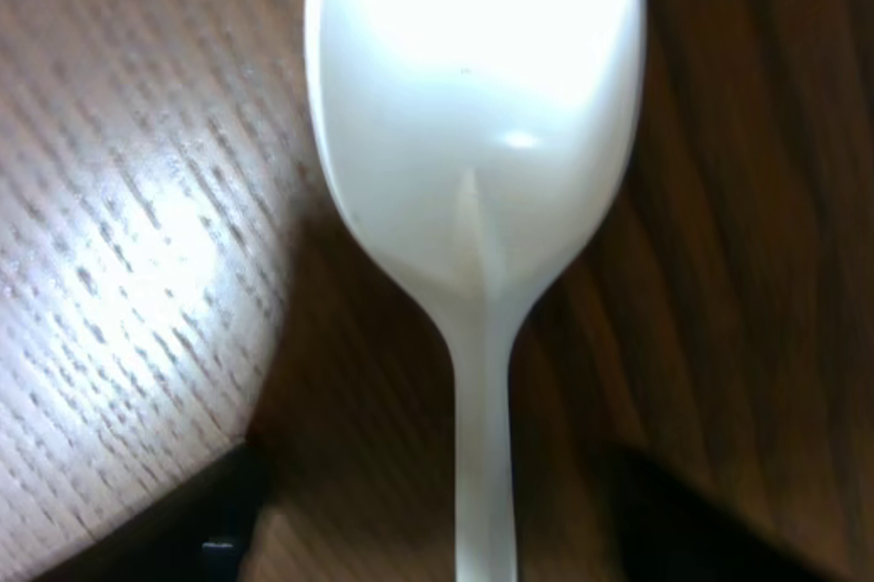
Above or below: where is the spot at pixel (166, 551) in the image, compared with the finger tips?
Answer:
below
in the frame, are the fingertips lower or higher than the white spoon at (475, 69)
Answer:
lower
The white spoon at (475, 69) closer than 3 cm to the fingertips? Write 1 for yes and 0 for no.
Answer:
0
